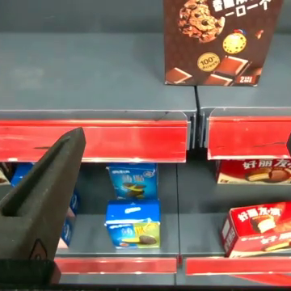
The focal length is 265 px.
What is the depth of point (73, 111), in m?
0.239
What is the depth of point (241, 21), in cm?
20.5
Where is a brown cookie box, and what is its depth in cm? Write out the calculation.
Position in the image: (219, 40)
Edges: (164, 43), (270, 43)
Apparent size = 270 − 164 = 106 px
True size ≈ 8.8 cm
Depth = focal length × true size / apparent size = 265 × 8.8 / 106 = 22.0 cm
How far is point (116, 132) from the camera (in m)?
0.238
